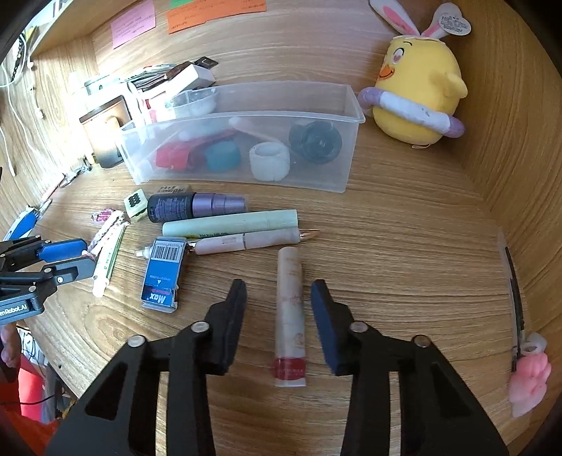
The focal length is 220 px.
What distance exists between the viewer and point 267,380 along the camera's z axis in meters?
0.094

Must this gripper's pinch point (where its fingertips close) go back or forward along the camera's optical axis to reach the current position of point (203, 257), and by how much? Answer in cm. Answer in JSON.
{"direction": "forward", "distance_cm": 2.1}

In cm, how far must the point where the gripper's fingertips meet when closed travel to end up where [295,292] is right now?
1.4

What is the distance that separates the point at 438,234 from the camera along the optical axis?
0.148 metres

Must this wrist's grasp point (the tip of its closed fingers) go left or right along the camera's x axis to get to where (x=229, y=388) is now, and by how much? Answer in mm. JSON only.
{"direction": "left", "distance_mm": 26}

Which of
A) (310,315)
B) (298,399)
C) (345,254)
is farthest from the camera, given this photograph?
(345,254)

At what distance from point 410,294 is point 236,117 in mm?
178

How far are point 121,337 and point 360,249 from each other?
0.593ft

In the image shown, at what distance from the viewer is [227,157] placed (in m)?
0.185

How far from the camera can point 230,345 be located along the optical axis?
0.072 metres

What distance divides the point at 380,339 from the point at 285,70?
0.415 m

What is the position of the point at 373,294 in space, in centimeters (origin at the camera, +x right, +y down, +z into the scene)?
(6.0, 3.8, 12.2)

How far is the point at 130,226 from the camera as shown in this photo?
0.180 m

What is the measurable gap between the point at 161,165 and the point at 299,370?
0.229m

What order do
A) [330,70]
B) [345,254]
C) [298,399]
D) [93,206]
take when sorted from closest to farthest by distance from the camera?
[298,399] → [345,254] → [93,206] → [330,70]

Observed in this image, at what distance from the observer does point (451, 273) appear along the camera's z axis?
123 mm

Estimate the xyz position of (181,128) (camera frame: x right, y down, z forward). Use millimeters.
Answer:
(-85, -93, 164)

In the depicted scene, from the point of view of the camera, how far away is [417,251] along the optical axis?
139mm

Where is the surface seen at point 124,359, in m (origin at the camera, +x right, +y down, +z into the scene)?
(-0.053, 0.044, 0.052)

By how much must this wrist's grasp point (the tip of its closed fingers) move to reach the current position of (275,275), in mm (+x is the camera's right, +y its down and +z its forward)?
(-2, -9, 8)

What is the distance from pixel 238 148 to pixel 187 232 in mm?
83

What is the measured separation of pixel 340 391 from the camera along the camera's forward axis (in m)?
0.086

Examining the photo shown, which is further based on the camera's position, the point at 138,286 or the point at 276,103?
the point at 276,103

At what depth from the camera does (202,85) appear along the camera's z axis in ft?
1.039

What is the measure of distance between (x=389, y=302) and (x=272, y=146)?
144 millimetres

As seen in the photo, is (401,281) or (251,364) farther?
(401,281)

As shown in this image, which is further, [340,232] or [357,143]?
[357,143]
